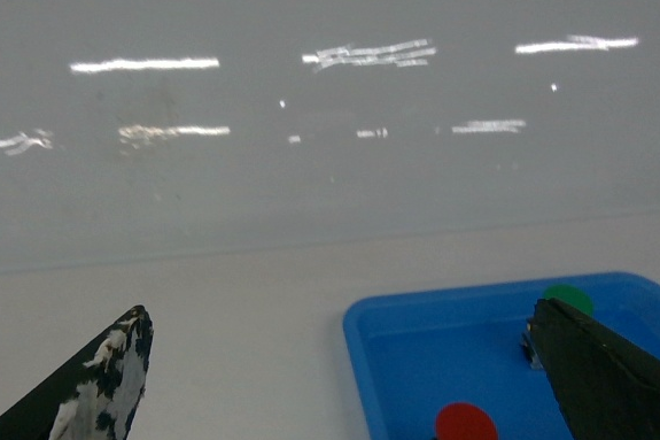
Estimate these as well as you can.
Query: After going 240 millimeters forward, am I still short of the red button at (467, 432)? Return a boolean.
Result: False
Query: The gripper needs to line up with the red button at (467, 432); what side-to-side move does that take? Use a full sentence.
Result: The left/right displacement of the red button at (467, 432) relative to the tool tip is 90 millimeters right.
